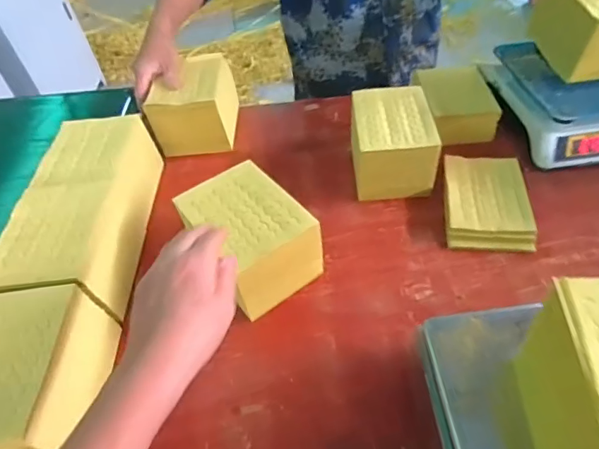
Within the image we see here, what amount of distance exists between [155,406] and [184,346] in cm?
4.3

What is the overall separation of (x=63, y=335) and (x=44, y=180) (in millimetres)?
267

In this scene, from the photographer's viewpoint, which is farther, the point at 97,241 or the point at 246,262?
the point at 97,241

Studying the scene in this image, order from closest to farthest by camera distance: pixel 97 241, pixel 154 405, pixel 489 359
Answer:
pixel 154 405, pixel 489 359, pixel 97 241

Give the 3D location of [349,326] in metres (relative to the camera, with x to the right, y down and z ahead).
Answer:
(0.062, 0.126, 0.544)

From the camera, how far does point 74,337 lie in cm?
48.6

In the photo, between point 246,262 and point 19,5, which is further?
point 19,5

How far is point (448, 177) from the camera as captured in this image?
662mm

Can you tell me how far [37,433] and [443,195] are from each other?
0.567 m

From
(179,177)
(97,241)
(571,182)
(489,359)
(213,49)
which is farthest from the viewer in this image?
(213,49)

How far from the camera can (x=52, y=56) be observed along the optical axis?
7.065 ft

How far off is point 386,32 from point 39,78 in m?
1.761

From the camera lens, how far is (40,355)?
453mm

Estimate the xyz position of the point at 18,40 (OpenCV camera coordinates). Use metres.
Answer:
(-1.148, -0.756, 1.920)

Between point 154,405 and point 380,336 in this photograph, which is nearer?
point 154,405

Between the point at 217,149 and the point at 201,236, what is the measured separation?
435 mm

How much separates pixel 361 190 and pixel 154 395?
0.457 meters

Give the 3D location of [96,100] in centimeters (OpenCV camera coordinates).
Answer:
(-108.9, -67.0, 249.0)

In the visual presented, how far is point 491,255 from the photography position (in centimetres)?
58.9

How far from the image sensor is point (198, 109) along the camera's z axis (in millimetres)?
745

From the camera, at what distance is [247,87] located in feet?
8.234

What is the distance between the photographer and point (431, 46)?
1.040 m

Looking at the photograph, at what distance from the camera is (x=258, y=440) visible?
1.544 feet
